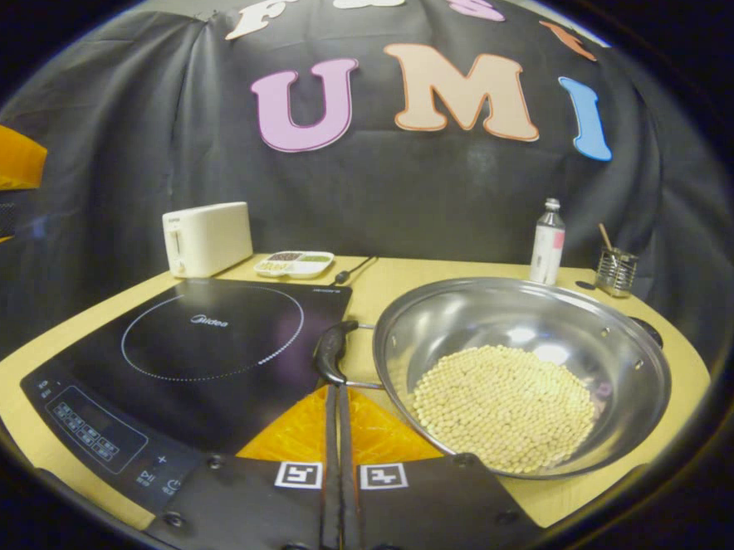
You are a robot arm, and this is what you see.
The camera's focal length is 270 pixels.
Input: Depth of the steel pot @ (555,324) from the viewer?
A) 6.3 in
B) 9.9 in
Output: B
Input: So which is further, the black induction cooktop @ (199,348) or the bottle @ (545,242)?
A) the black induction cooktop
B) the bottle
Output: B
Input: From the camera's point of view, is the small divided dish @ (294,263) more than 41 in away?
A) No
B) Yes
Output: A
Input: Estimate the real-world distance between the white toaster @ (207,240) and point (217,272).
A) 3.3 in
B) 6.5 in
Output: A
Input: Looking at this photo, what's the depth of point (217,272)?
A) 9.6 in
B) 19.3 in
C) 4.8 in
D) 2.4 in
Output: B
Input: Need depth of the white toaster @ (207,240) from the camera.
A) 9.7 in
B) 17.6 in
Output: B
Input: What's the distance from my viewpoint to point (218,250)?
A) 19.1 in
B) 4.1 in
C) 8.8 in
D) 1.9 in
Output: A
